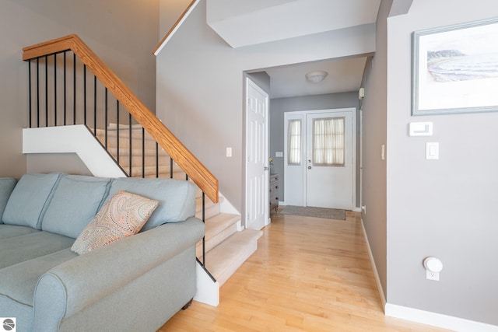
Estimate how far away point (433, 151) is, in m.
1.56
